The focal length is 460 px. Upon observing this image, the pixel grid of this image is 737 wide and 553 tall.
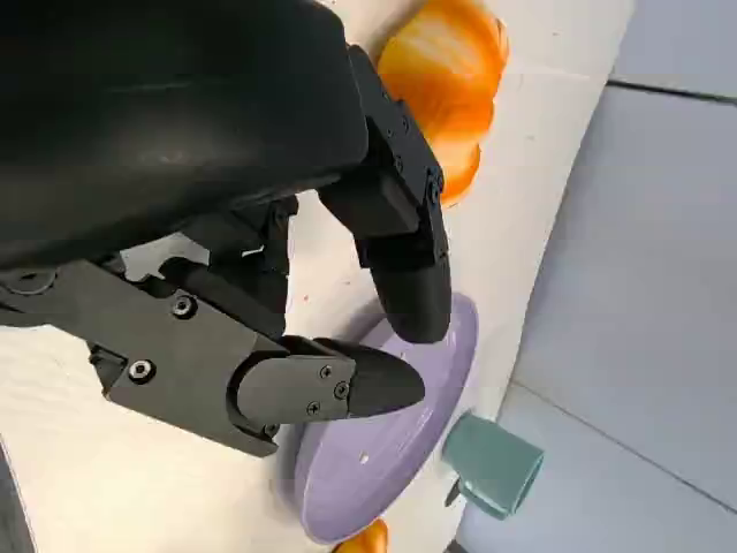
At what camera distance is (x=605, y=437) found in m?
0.554

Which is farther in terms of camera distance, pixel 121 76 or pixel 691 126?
pixel 691 126

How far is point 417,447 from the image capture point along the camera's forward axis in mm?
395

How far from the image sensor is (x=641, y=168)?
1.509 ft

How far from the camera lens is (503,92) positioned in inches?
12.13

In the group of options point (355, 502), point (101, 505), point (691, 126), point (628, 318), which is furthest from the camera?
point (628, 318)

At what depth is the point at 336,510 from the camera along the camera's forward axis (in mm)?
330

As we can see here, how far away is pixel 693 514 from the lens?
0.501 m

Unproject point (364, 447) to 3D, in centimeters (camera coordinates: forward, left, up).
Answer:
(34.4, 0.8, -12.9)

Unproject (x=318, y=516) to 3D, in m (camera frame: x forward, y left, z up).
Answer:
(0.311, 0.039, -0.165)

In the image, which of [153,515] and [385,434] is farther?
[385,434]

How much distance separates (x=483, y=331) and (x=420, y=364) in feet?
0.456

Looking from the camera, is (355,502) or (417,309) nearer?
(417,309)

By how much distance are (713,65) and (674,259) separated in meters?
0.183

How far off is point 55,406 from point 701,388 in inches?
21.84

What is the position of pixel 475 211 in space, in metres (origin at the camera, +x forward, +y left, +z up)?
(0.345, -0.076, 0.051)

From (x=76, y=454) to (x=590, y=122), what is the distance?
20.63 inches

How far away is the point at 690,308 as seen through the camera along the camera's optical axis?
18.06 inches

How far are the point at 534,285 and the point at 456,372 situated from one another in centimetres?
23.3

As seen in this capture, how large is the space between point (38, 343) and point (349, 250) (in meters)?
0.145

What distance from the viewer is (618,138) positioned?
46.9 centimetres

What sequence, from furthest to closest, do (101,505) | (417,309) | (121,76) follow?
1. (101,505)
2. (417,309)
3. (121,76)

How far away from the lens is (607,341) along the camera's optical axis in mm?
527
